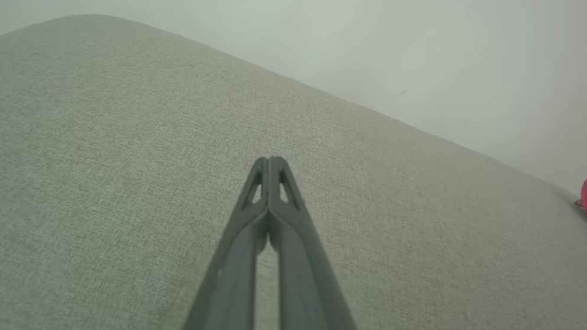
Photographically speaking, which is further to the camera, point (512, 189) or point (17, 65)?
point (512, 189)

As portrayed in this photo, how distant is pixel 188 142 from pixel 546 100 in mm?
781

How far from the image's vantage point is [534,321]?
253mm

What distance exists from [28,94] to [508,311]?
1.456ft

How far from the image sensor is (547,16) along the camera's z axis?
0.565m

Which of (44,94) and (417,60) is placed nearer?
(44,94)

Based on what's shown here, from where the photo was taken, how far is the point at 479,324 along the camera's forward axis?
0.228m

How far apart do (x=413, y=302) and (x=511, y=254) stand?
0.520 ft

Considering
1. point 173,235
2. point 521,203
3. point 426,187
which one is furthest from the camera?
point 521,203

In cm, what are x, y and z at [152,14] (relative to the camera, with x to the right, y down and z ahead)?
(-29.5, -31.9, 57.2)

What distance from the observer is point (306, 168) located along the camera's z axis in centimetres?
27.7

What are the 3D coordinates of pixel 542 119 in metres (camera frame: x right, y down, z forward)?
(0.567, -0.104, 0.689)

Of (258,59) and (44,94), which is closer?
(44,94)

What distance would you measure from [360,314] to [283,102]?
0.252m

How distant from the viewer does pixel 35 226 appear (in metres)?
0.153

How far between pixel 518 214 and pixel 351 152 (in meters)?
0.235

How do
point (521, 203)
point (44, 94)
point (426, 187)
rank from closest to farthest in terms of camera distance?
point (44, 94) → point (426, 187) → point (521, 203)

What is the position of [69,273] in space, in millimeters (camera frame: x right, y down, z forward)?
(-122, 60, 145)

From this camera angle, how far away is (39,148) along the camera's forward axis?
187 mm

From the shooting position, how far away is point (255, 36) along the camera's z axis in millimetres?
598

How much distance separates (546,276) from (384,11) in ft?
1.628

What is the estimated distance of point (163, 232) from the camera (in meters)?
0.182

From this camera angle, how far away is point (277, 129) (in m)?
0.309
